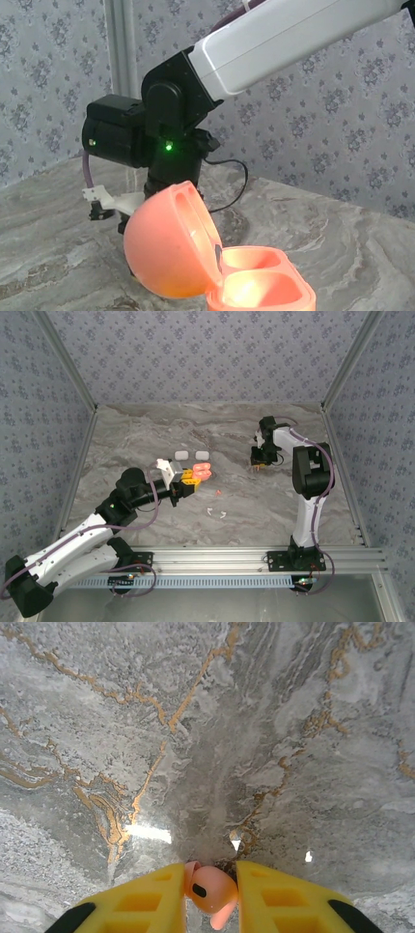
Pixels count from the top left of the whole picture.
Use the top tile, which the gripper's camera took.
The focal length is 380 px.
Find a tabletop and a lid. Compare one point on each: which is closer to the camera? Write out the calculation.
Tabletop: pixel (28, 287), depth ≈ 46.8 cm
Lid: pixel (168, 244), depth ≈ 6.4 cm
Comparison: 6.4 < 46.8
Closer: lid
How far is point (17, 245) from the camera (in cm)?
53.1
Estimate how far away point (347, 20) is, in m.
0.29
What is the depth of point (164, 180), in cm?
40.3
